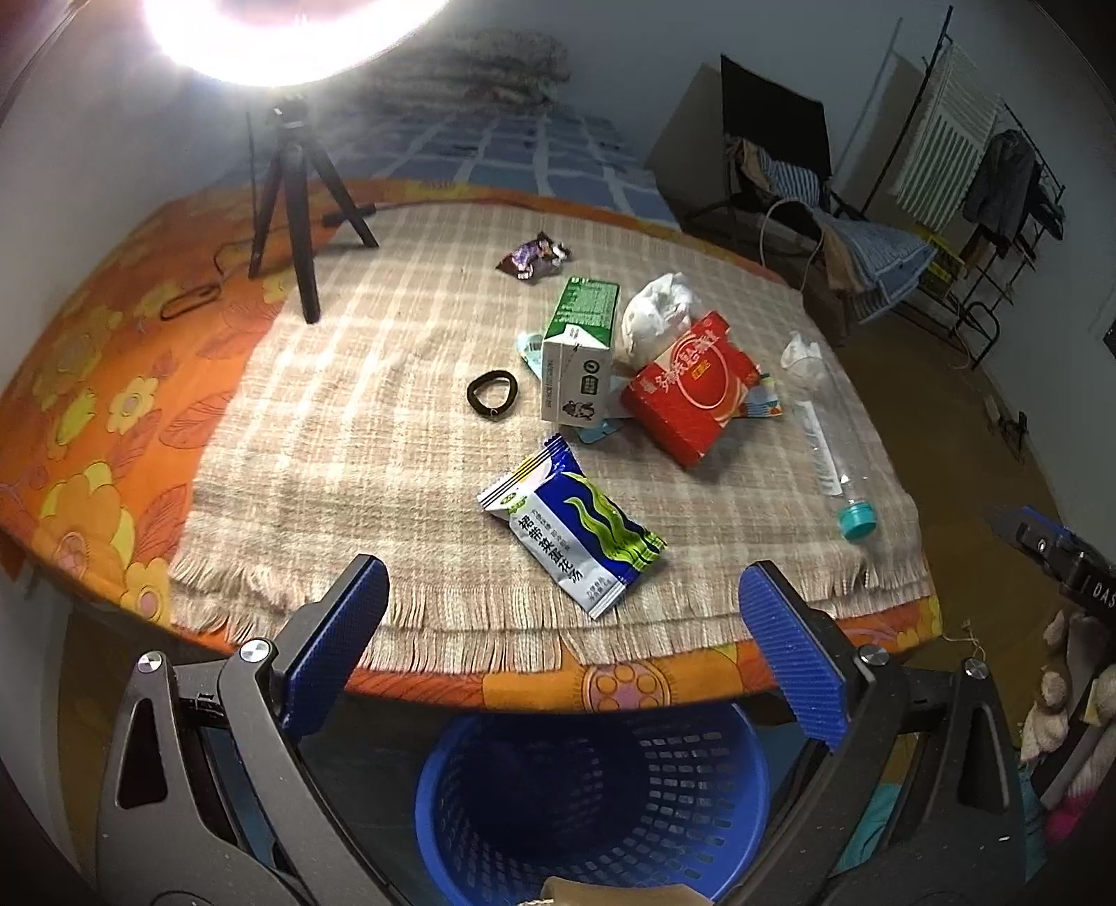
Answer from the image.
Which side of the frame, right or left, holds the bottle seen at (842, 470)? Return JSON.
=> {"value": "right"}
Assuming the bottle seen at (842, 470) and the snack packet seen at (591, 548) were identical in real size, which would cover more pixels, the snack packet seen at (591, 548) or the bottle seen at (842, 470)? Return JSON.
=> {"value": "the snack packet"}
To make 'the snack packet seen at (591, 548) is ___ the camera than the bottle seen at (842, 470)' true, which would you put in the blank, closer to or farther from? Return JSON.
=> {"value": "closer to"}
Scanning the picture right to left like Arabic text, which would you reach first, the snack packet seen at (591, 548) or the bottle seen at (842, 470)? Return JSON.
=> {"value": "the bottle"}
